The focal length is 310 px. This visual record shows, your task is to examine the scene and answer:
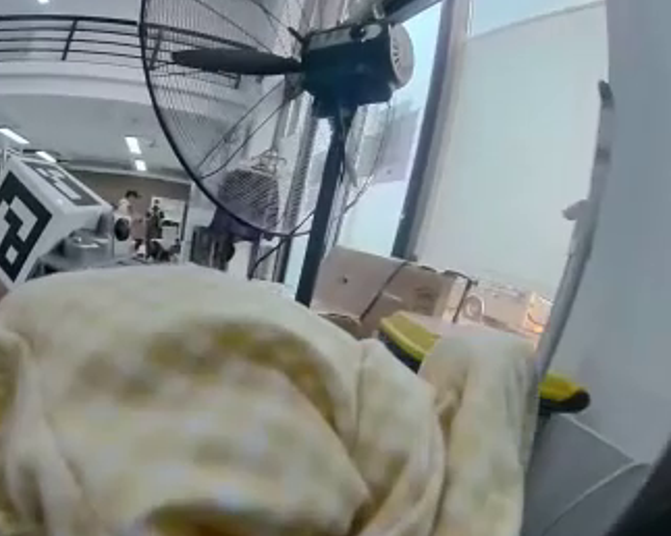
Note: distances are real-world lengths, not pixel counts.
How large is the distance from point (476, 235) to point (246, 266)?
2.780 meters

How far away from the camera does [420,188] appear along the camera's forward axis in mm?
1606

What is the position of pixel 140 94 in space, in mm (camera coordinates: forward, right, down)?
(3643, -2362, -2410)

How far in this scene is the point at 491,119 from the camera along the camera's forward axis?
1358 mm

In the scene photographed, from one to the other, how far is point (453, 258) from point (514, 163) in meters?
0.455

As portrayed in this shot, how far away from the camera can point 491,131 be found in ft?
4.417

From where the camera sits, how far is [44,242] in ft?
0.490

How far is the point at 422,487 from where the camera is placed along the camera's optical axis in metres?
0.059

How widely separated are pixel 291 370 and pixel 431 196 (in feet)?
5.387

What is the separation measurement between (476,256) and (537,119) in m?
0.587

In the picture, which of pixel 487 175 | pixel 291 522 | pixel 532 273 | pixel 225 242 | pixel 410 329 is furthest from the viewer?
pixel 225 242

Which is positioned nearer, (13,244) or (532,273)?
(13,244)

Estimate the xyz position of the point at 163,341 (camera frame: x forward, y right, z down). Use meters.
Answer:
(0.058, -0.035, 0.014)

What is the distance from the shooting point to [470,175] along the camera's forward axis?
1405mm

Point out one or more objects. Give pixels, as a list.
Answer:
- tall pedestal fan (279,61)

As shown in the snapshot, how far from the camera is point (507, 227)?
1196mm

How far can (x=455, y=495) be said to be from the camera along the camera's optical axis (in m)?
0.059

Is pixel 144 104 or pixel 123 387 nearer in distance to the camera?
pixel 123 387
